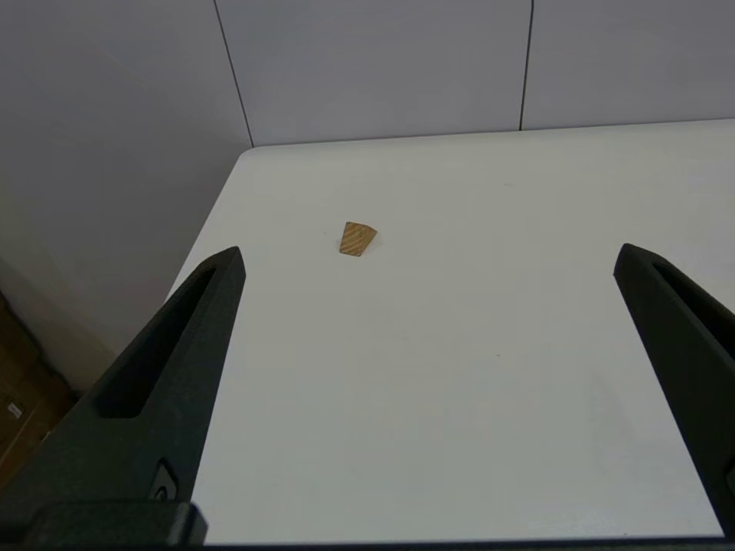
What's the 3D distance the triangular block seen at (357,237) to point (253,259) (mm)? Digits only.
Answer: 116
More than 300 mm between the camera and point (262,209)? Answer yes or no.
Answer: Yes
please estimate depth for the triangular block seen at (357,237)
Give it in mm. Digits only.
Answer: 524
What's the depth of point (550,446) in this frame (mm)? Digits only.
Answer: 335
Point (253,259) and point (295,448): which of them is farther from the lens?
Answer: point (253,259)
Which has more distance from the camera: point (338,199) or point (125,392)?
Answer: point (338,199)
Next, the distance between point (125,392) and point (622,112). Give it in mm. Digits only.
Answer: 771
